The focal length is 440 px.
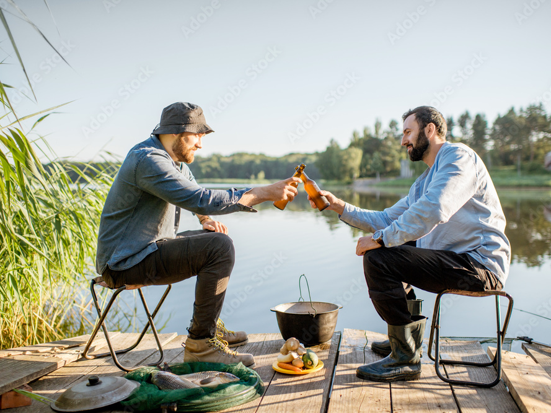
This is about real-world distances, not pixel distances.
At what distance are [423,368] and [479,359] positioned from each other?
372 mm

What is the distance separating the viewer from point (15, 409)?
2024 mm

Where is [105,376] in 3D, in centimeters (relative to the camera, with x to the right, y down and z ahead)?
(-81, 81, 211)

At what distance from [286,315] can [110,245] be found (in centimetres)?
114

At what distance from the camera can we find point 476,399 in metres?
2.03

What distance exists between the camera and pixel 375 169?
42.0 metres

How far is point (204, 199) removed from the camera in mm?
2317

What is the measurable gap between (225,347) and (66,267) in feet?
6.68

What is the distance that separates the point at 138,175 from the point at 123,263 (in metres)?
0.48

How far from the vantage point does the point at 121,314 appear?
5.17 metres

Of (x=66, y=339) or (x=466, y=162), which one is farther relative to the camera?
(x=66, y=339)

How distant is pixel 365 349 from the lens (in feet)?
9.28

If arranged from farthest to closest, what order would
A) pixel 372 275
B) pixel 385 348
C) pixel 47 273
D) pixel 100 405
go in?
1. pixel 47 273
2. pixel 385 348
3. pixel 372 275
4. pixel 100 405

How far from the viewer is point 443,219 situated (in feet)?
7.18

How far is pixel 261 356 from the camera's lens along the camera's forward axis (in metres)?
2.73

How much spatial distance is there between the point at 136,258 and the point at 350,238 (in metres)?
10.4

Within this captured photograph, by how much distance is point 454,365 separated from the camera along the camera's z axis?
249cm

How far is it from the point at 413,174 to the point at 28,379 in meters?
34.1

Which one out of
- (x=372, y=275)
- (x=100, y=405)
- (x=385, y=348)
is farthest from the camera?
(x=385, y=348)

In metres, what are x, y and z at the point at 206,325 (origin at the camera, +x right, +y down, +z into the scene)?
(-0.38, 0.65, 2.42)

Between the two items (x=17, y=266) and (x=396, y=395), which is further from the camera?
(x=17, y=266)

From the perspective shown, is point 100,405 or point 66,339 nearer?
point 100,405

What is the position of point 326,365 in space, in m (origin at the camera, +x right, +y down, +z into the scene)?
(0.29, 0.91, 2.53)
